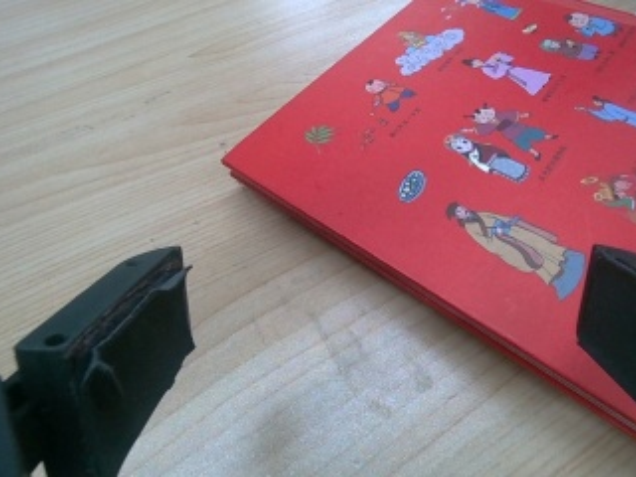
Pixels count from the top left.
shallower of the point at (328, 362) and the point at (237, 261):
The point at (328, 362).
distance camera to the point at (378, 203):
5.8 inches.
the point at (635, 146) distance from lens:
5.8 inches.
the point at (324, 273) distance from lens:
6.4 inches.
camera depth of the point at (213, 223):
7.2 inches.
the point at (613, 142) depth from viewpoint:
6.0 inches.
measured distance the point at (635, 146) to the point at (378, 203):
3.7 inches.
